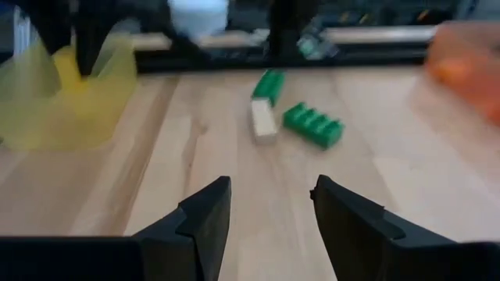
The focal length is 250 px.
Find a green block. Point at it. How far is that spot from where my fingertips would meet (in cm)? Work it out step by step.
Where the fingertips would meet: at (275, 185), depth: about 10.9 cm
Green block: at (306, 121), depth: about 28.4 cm
Forward = object depth - fingertip depth = 28.4 - 10.9 = 17.5 cm
Right of the fingertips: about 5.2 cm
Down from the fingertips: about -4.2 cm
Distance = sqrt(forward^2 + right^2 + down^2) = sqrt(17.5^2 + 5.2^2 + (-4.2)^2) = 18.7 cm
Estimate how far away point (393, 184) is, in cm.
23.7
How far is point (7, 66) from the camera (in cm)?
30.1
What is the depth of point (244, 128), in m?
0.31
